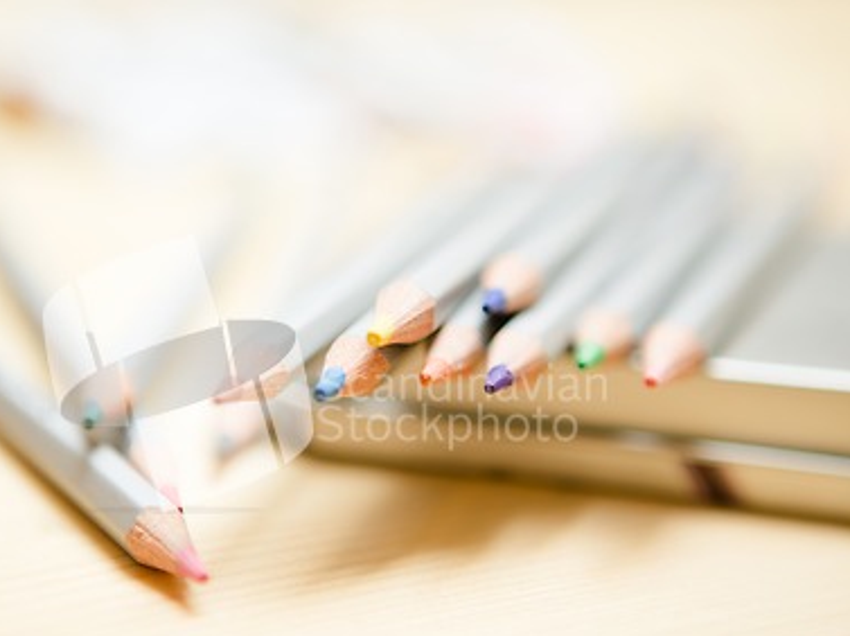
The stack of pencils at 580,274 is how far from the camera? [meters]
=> 0.276 m
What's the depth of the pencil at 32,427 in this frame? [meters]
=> 0.275 m
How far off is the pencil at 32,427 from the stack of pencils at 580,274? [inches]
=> 3.6 in
